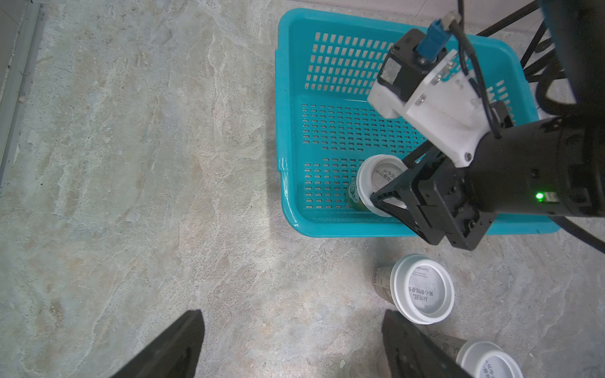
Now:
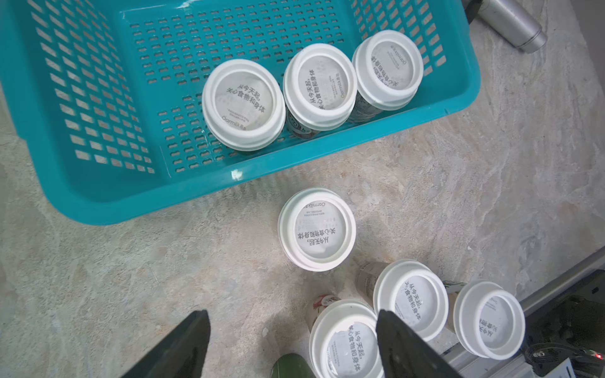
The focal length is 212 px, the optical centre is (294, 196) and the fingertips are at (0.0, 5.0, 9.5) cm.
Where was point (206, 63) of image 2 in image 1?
[343, 140]
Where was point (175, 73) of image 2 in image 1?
[322, 140]
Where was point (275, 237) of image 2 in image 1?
[366, 283]
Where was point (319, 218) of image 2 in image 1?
[422, 279]
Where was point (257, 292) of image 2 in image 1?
[343, 325]
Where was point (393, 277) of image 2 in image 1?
[477, 350]
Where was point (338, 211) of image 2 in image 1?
[440, 279]
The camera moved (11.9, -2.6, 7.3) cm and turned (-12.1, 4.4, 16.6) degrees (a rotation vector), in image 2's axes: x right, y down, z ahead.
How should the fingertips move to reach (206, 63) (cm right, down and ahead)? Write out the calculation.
Match in image 1: (343, 140)
Lens distortion: small
Corrected for the turn = (343, 140) rotated by (12.1, -4.4, -16.6) degrees = (304, 79)
Parallax in x = 304 - 206 = 98 px
Pixels from centre = 304 - 294 = 10 px
Depth = (focal length · move right - pixels from centre · move ahead) / parallax = (212 · 11.9 - 10 · 7.3) / 98 = (2522.8 - 73) / 98 = 2449.8 / 98 = 25.0 cm
Right of the camera ≈ -10.4 cm
Down from the camera ≈ -14.8 cm
From the fingertips = (right, down, depth) - fingertips = (-10.4, -14.8, 25.0) - (0.0, 5.0, 9.5) = (-10.4, -19.8, 15.5) cm
Between the fingers? no
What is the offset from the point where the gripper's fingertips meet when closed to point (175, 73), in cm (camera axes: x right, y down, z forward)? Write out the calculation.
Match in image 1: (322, 140)
Lens distortion: small
Corrected for the turn = (322, 140) rotated by (12.1, -4.4, -16.6) degrees = (282, 86)
Parallax in x = 282 - 175 = 107 px
Pixels from centre = 282 - 294 = -12 px
Depth = (focal length · move right - pixels from centre · move ahead) / parallax = (212 · 11.9 - (-12) · 7.3) / 107 = (2522.8 - (-87.6)) / 107 = 2610.4 / 107 = 24.4 cm
Right of the camera ≈ -13.8 cm
Down from the camera ≈ -13.4 cm
From the fingertips = (right, down, depth) - fingertips = (-13.8, -13.4, 24.4) - (0.0, 5.0, 9.5) = (-13.8, -18.4, 14.9) cm
Between the fingers? no
